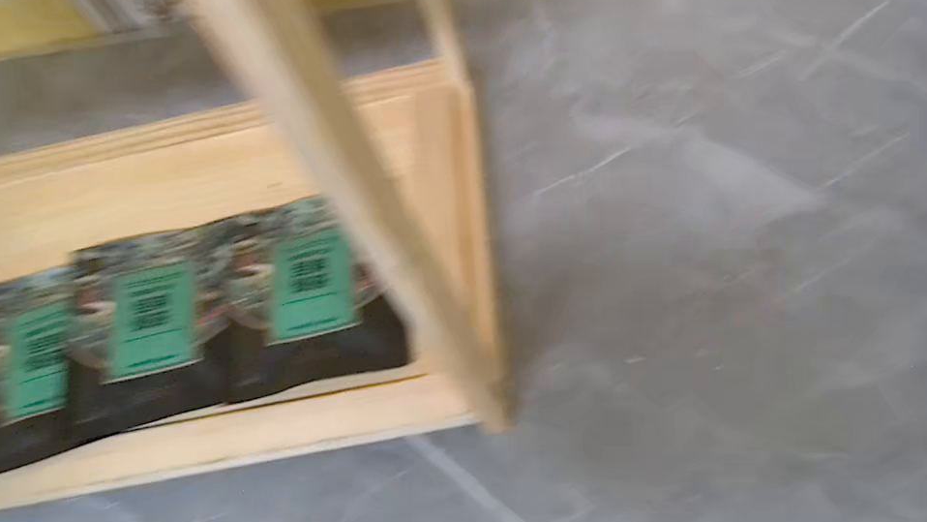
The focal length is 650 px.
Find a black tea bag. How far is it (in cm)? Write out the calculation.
Pixel: (14, 378)
Endpoints: (12, 281), (13, 468)
Span in the image = sqrt((13 - 12)^2 + (468 - 281)^2) = 187 px
Real span ≈ 8.7 cm
Depth = focal length * real span / span in the image = 650 * 8.7 / 187 = 30.2 cm
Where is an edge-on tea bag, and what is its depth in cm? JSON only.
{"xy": [316, 325], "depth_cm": 27.7}
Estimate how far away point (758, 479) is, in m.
0.251
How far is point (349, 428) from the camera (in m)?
0.258
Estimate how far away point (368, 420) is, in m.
0.259
